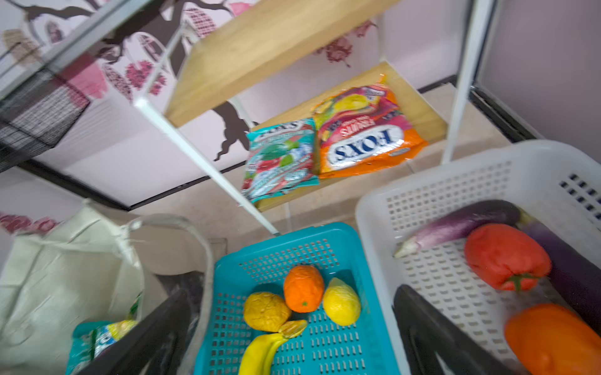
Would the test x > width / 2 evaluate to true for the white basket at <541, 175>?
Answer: Yes
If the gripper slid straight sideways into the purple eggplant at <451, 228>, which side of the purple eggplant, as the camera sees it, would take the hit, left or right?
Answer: Left
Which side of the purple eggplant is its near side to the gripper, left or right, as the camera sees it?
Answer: Left
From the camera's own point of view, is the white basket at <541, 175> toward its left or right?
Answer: Right
